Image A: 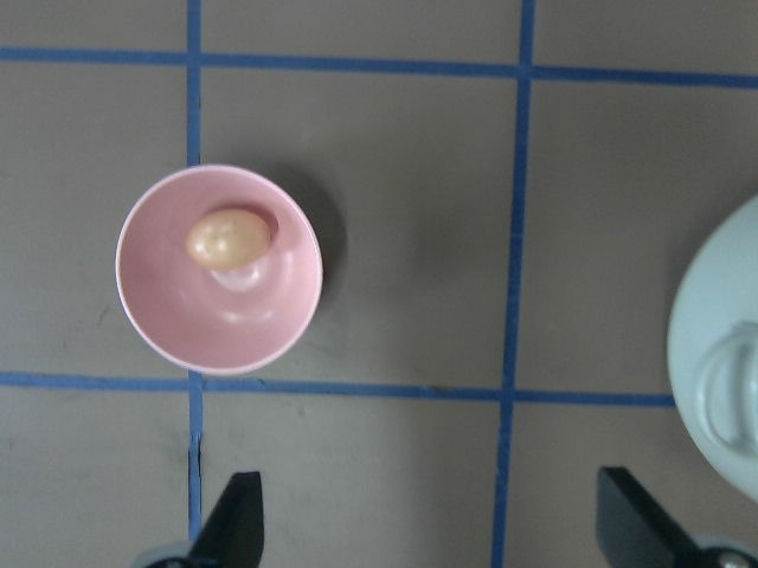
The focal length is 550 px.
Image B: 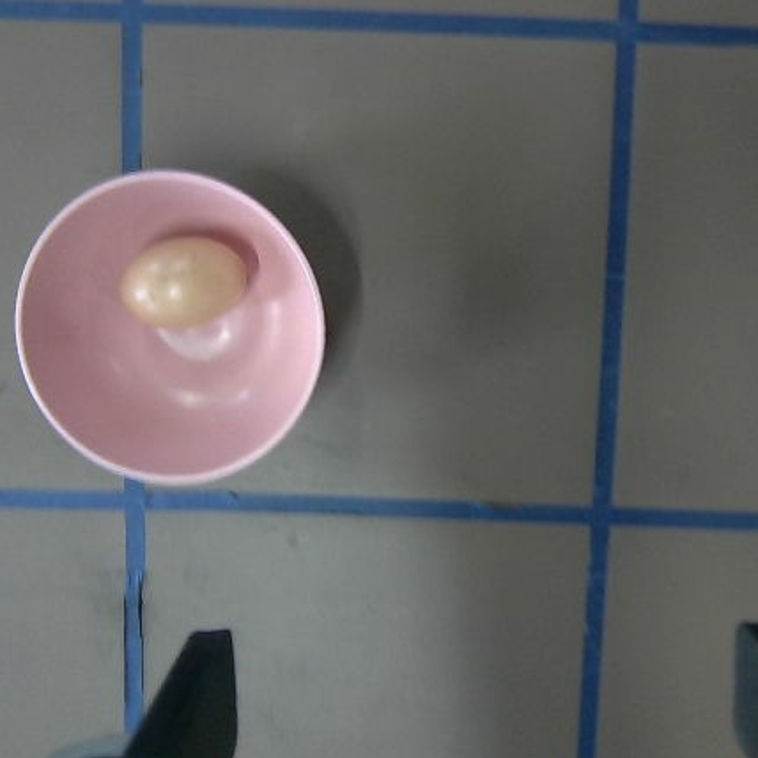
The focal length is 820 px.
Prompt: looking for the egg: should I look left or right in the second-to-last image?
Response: left

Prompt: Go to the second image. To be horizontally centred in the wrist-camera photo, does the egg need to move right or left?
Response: right

